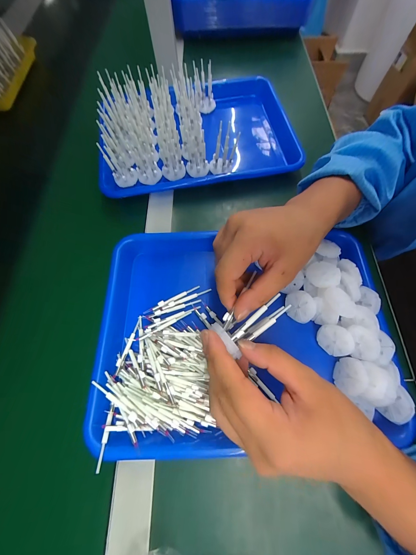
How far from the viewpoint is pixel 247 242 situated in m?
0.18

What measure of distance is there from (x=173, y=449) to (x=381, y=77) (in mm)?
2843

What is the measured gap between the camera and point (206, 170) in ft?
1.18

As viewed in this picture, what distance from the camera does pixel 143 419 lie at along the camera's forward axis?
0.23 metres

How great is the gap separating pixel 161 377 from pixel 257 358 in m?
0.12

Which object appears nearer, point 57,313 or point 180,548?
point 180,548

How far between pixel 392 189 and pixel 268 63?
570 millimetres

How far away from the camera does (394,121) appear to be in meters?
0.26

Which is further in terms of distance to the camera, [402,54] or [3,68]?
[402,54]

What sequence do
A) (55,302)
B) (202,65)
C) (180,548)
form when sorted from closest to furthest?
(180,548)
(202,65)
(55,302)

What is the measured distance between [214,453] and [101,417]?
0.391 feet

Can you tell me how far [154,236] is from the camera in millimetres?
303

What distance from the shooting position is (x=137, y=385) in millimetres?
246

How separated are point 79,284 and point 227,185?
0.65 metres

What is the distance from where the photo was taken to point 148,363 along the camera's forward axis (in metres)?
0.26

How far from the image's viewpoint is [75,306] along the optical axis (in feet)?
2.49

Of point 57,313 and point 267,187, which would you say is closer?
point 267,187

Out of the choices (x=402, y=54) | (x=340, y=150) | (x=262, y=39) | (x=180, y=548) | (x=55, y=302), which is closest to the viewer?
(x=180, y=548)

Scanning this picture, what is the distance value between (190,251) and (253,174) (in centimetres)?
16.3

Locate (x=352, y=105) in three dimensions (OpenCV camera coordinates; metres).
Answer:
(0.963, -1.144, 1.380)

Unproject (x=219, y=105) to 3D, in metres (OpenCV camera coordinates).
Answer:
(0.025, -0.353, 0.433)

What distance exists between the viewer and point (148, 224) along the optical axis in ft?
1.16

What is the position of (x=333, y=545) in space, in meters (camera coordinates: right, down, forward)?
(0.120, 0.255, 0.217)
